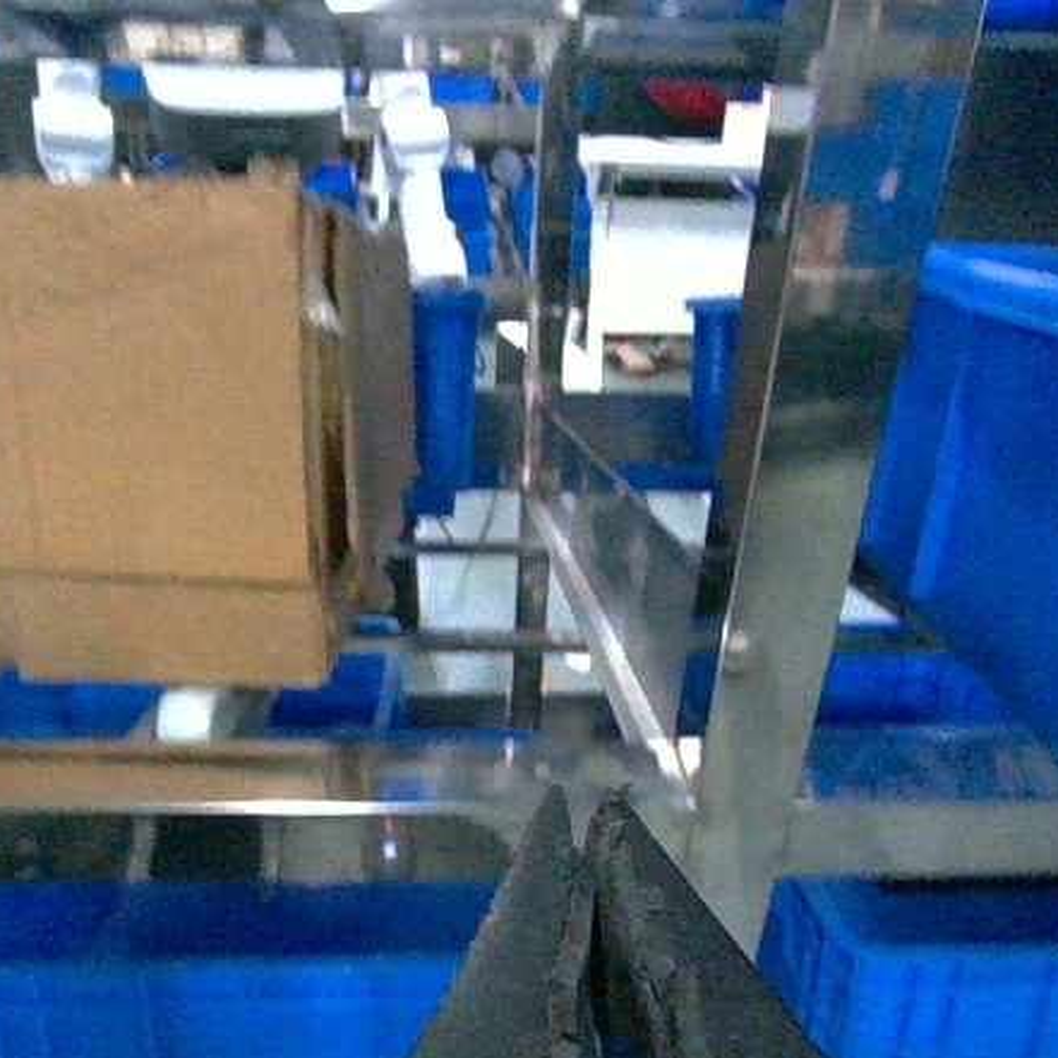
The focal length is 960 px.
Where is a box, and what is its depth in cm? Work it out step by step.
Position in the image: (22, 409)
Opposite edges: (58, 679), (62, 187)
Apparent size = √((62 − 58)² + (679 − 187)²) = 492 px
Actual size ≈ 18.5 cm
Distance = focal length × actual size ÷ apparent size = 960 × 18.5 ÷ 492 = 36.1 cm
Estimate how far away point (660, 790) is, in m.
0.371
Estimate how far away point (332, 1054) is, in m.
0.638
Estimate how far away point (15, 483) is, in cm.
35.2
